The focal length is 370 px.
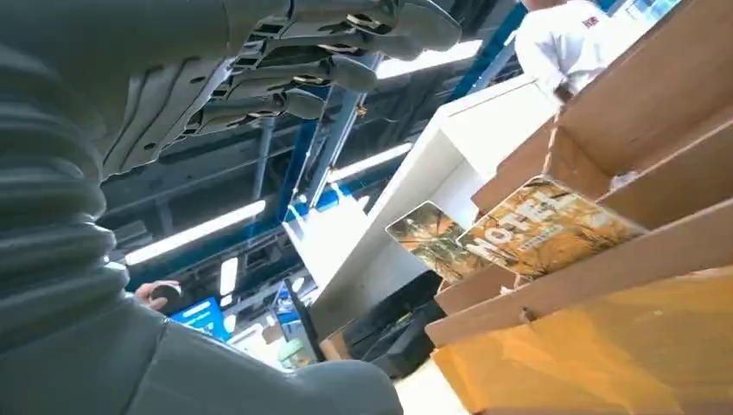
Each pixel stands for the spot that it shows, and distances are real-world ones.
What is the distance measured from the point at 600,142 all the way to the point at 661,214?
0.362 feet

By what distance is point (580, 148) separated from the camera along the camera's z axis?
0.23 meters

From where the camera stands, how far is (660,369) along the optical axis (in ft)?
0.42

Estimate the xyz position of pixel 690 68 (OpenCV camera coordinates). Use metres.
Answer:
(0.158, -0.073, 0.186)

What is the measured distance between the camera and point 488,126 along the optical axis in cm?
44.9

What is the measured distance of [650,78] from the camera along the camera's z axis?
19.8cm

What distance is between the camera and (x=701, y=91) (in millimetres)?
186

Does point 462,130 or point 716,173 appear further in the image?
point 462,130

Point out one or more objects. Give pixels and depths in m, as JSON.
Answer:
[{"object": "box wall", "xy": [597, 284], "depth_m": 0.136}]

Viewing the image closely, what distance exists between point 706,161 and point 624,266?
4.1 centimetres

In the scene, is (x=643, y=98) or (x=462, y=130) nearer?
(x=643, y=98)

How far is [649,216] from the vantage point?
13.5 cm

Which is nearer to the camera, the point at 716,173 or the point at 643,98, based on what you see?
the point at 716,173

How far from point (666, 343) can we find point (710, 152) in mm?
64

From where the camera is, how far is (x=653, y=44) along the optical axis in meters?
0.19

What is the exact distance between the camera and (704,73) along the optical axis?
18.3 cm

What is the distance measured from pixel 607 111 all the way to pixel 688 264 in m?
0.14

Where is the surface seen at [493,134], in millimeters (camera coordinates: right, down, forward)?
(141, -96, 447)
